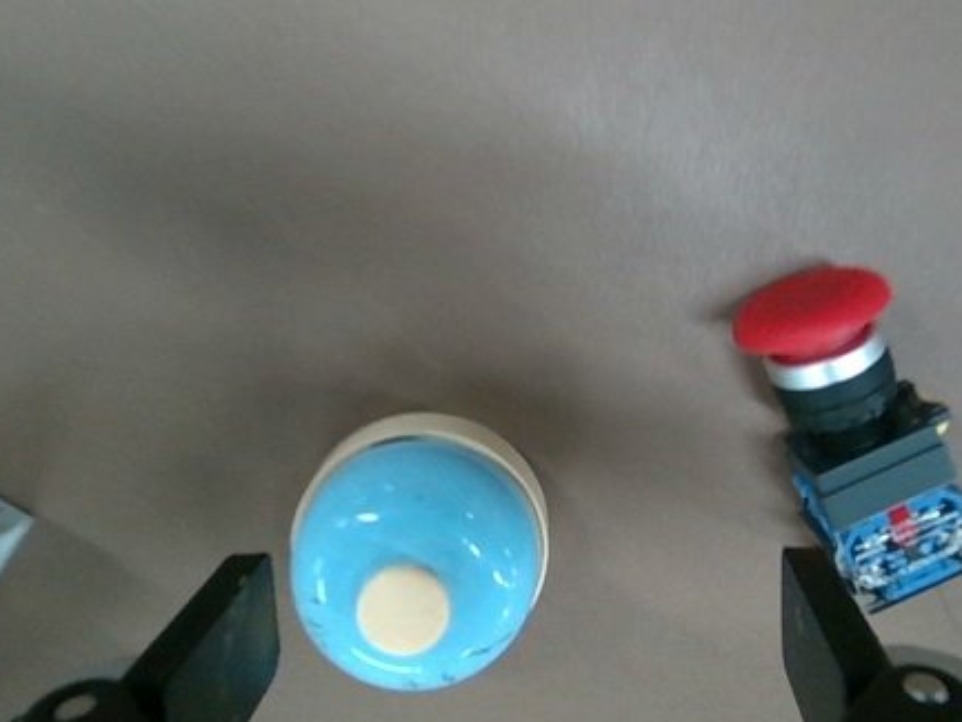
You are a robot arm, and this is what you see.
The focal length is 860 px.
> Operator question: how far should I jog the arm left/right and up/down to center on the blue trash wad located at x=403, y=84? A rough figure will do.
I don't see any blue trash wad in this image.
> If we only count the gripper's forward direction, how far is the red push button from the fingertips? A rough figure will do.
35 millimeters or so.
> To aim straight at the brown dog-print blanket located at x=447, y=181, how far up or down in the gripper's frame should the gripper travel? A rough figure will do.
There isn't a brown dog-print blanket in this view.
